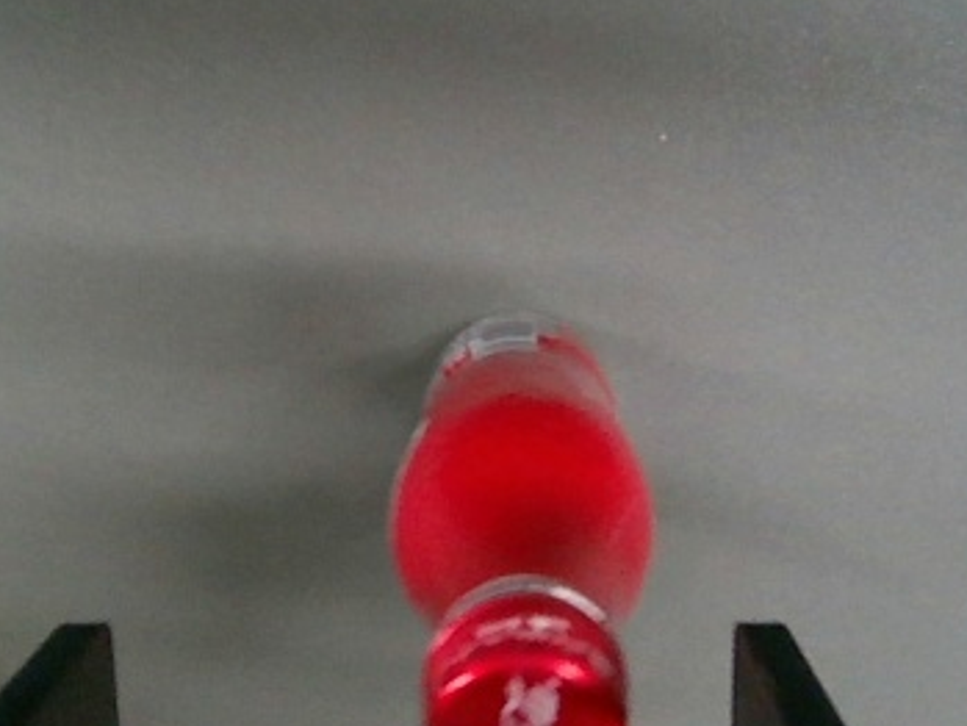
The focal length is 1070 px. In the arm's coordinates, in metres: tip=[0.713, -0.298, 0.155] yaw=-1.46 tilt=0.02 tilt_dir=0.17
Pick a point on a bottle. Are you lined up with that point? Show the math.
Bottle: pixel (525, 525)
Where the gripper would land: (417, 600)
Error right in the picture ≈ 0.017 m
Error up in the picture ≈ 0.012 m
Picture right, in the arm's axes = (cos(yaw), sin(yaw)) = (cos(-1.46), sin(-1.46)) = (0.111, -0.994)
Picture up, in the arm's axes = (-sin(yaw), cos(yaw)) = (0.994, 0.111)
Move = error right × picture right + error up × picture up = 0.017 × (0.111, -0.994) + 0.012 × (0.994, 0.111) = (0.014, -0.016) m
New position = tip + move = (0.713, -0.298) + (0.014, -0.016) = (0.727, -0.314) m
Distance to move = √(0.014² + (-0.016)²) = 0.021 m
Lined up (within 0.02 m)? 0.021 ≥ 0.02, so no
